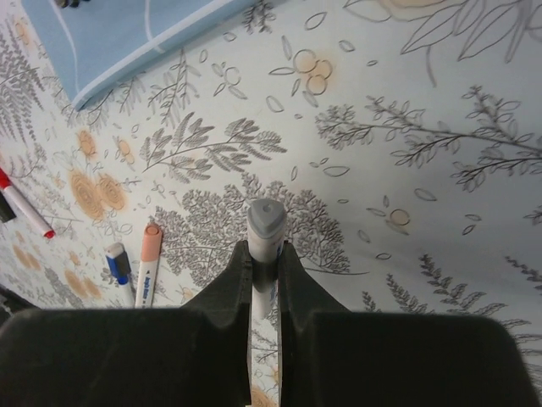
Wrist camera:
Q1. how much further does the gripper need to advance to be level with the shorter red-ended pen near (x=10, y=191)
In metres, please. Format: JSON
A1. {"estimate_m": 0.156}

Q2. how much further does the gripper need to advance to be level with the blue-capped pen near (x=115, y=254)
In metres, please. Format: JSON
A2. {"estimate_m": 0.064}

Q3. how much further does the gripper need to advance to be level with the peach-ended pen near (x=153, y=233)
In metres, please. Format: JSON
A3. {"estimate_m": 0.053}

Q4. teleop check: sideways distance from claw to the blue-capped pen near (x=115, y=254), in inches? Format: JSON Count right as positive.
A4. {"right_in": -5.0}

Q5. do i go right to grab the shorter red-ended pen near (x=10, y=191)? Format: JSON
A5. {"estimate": false}

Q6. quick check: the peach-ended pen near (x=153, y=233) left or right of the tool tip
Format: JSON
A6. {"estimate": "left"}

